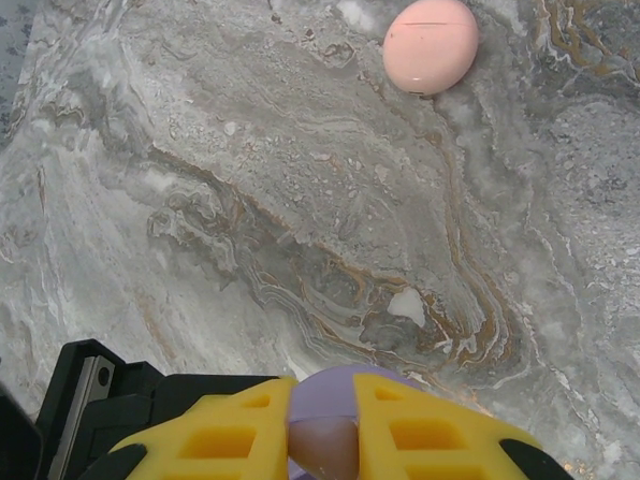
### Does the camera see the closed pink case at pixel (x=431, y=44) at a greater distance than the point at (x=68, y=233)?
nope

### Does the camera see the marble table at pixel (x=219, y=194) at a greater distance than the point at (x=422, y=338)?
yep

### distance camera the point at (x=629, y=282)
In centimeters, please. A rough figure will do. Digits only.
18

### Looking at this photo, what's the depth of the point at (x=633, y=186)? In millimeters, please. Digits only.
179

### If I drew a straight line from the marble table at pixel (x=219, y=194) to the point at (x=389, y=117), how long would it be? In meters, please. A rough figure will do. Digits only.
0.13

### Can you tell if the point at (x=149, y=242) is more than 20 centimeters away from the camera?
yep

